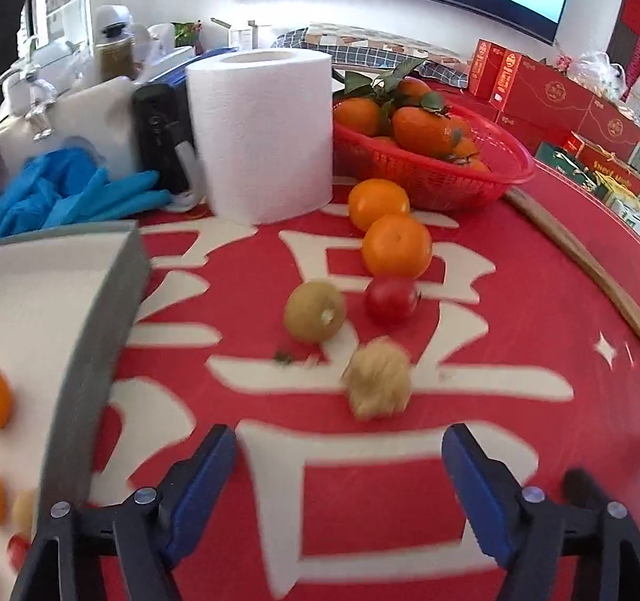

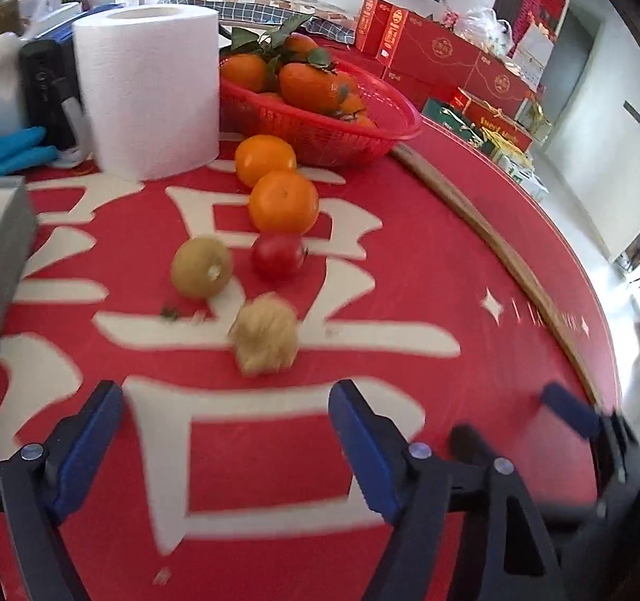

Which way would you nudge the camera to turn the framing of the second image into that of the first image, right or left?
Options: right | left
left
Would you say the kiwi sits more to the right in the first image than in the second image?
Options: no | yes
yes
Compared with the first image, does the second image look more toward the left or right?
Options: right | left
right
